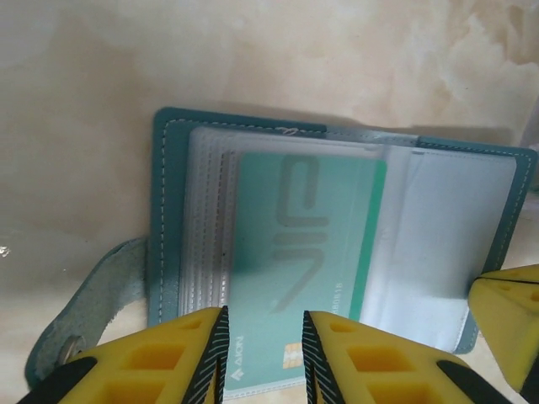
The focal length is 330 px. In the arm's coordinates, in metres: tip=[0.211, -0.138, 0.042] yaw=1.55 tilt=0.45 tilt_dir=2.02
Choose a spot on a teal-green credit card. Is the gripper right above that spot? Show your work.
Teal-green credit card: pixel (303, 244)
Spot straight below the gripper: (242, 290)
Error right in the image ≈ 0.023 m
Error up in the image ≈ 0.013 m
Image right, in the arm's axes = (cos(yaw), sin(yaw)) = (cos(1.55), sin(1.55)) = (0.021, 1.000)
Image up, in the arm's axes = (-sin(yaw), cos(yaw)) = (-1.000, 0.021)
Move = error right * image right + error up * image up = 0.023 * (0.021, 1.000) + 0.013 * (-1.000, 0.021) = (-0.013, 0.023) m
Target = tip + move = (0.211, -0.138) + (-0.013, 0.023) = (0.198, -0.115) m
Distance to move = sqrt((-0.013)^2 + 0.023^2) = 0.026 m
Lined up (within 0.02 m)? 0.026 >= 0.02, so no
